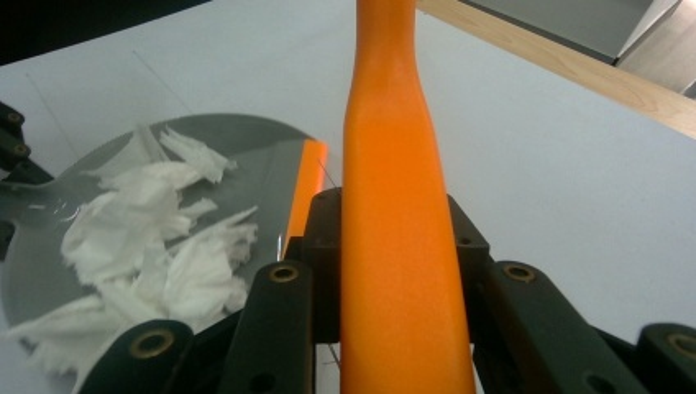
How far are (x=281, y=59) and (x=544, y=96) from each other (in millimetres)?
256

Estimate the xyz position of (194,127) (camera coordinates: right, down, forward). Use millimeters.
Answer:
(-116, -53, 269)

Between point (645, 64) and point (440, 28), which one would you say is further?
point (645, 64)

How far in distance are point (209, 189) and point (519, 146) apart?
245 mm

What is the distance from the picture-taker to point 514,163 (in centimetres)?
28.0

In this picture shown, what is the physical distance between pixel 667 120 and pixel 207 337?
1.457 ft

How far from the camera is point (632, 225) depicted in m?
0.245

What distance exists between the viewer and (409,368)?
6.2cm

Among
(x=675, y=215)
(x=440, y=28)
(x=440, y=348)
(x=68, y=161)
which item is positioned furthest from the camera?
(x=440, y=28)

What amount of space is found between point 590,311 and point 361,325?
204 millimetres

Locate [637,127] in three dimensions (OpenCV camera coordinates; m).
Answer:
(0.249, -0.059, 0.303)

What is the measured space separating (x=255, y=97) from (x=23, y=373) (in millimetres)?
246

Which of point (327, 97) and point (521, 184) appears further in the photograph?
point (327, 97)

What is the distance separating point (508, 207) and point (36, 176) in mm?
308

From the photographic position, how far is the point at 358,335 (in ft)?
0.219

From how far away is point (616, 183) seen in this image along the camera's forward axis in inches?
10.51

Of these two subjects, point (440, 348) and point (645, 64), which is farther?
point (645, 64)

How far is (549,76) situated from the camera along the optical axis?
13.64 inches

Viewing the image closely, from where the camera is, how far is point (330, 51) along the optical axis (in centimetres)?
37.2

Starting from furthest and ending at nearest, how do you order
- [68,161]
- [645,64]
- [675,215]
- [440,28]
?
1. [645,64]
2. [440,28]
3. [68,161]
4. [675,215]

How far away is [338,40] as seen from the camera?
38.6cm

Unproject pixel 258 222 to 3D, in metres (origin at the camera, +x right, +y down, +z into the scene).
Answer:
(-0.060, 0.018, 0.242)

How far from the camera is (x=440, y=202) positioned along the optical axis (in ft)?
0.262
